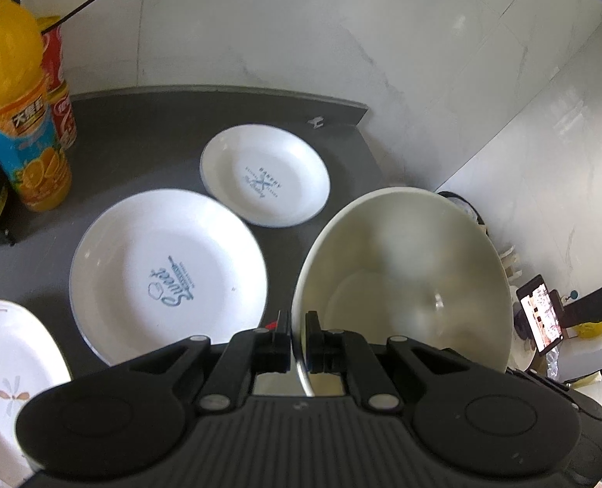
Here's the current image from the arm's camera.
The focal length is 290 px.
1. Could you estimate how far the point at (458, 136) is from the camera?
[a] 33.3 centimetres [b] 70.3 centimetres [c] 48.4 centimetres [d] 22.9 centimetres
b
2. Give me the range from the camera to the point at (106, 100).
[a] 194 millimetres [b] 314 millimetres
b
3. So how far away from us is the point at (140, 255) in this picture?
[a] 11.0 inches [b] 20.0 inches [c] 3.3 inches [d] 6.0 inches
a
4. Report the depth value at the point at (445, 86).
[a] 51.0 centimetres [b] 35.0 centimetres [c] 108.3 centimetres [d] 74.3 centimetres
a
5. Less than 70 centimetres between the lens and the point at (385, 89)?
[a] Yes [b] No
a
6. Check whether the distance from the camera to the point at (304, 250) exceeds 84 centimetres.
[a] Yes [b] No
b
